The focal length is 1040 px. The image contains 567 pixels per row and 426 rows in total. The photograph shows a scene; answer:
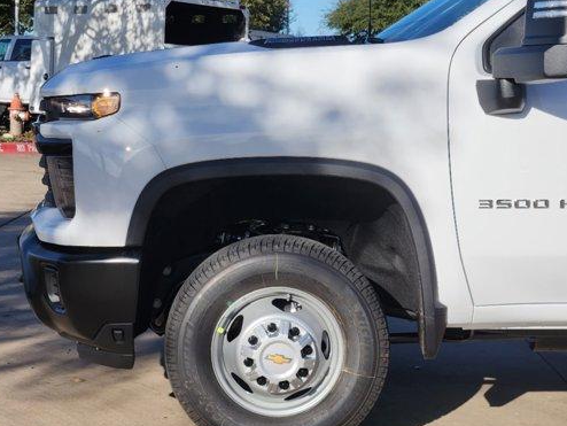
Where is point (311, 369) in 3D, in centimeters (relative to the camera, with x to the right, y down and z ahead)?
(11, 63, 422)

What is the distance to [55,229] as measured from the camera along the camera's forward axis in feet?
13.9

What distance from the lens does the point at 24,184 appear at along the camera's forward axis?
1364 cm

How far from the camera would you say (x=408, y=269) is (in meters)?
4.31

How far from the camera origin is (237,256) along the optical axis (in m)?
4.19

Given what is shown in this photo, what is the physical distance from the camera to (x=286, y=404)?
4269mm

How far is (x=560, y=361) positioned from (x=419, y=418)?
1410mm

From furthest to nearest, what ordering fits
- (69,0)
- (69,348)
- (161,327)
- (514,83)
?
1. (69,0)
2. (69,348)
3. (161,327)
4. (514,83)

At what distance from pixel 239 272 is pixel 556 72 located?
1432mm

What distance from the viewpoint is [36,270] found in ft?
14.2

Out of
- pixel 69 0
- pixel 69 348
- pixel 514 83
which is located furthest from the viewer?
pixel 69 0

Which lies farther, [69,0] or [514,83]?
[69,0]

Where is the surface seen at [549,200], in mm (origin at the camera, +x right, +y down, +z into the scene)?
(1032, -49, 4053)

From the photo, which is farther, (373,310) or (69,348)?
(69,348)

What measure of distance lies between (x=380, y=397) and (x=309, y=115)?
1.74 m

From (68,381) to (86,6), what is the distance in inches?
691

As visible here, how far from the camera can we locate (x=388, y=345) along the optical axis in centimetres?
426

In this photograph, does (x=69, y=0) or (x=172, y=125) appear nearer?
(x=172, y=125)

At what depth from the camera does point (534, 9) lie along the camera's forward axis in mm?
3789

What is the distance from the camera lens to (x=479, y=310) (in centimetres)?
416

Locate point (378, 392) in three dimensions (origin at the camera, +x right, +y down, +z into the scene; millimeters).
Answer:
(383, 724, 4230)

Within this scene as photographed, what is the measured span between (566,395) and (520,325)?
1272 mm

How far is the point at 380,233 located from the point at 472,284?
52 centimetres
